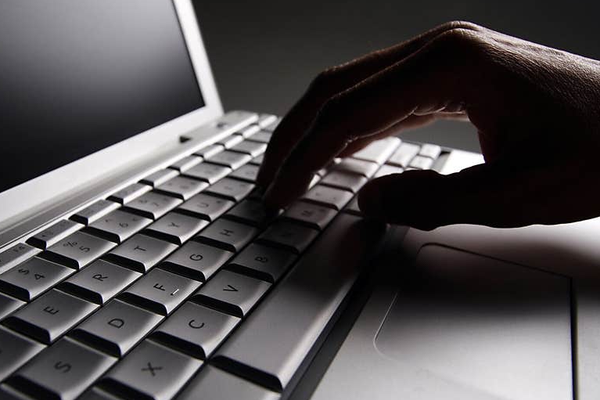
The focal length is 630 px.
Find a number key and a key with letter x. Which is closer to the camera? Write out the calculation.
Number key: at (30, 279), depth: about 13.4 cm
Key with letter x: at (151, 375), depth: about 11.3 cm
Comparison: 11.3 < 13.4
Closer: key with letter x
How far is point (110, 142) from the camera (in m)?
0.18
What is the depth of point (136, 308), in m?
0.13
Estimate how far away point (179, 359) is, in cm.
11.7
